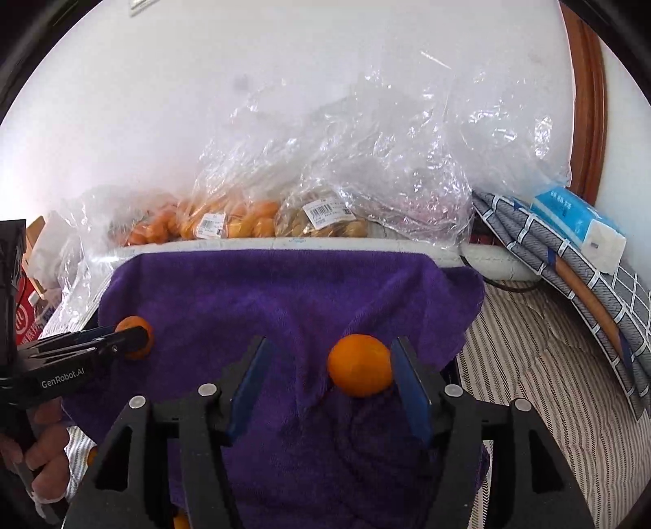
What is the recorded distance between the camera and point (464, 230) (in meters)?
0.196

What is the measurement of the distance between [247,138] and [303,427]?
0.348 meters

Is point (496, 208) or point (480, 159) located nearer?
point (480, 159)

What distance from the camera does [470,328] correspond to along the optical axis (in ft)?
0.604

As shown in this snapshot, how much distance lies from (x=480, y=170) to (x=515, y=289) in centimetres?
10.9

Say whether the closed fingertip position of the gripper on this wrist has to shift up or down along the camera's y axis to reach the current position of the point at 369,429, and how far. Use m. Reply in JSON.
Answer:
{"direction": "down", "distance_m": 0.051}

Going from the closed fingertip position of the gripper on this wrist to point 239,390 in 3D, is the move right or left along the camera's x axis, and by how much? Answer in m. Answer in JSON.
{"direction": "left", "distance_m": 0.032}

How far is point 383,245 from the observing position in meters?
0.223

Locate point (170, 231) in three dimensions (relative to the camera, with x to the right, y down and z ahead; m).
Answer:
(-0.253, -0.073, 0.336)

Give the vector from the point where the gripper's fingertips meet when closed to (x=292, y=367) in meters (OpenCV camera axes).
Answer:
(-0.026, 0.025, 0.032)

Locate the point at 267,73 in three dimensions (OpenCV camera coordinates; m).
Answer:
(-0.088, -0.288, 0.261)

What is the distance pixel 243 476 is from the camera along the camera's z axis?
105mm

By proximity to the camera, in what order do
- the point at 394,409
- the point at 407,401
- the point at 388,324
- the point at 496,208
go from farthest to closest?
the point at 496,208 > the point at 388,324 > the point at 394,409 > the point at 407,401

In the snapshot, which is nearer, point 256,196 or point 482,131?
point 482,131

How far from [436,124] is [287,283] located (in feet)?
0.668

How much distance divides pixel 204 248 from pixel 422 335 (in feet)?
0.738

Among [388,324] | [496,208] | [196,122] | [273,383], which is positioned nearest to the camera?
[273,383]

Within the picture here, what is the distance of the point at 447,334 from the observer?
140 mm

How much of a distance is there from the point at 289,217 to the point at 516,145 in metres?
0.239

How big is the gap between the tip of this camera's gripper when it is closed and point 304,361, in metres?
0.042

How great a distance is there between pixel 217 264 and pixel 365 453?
21.0cm

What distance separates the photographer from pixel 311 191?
273mm

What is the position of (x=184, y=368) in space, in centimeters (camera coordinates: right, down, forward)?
(-11.5, 7.2, 16.4)

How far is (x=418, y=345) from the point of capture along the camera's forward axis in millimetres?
153

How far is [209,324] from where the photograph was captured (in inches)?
7.84

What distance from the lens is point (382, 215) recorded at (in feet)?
0.764

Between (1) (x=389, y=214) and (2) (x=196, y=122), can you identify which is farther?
(2) (x=196, y=122)
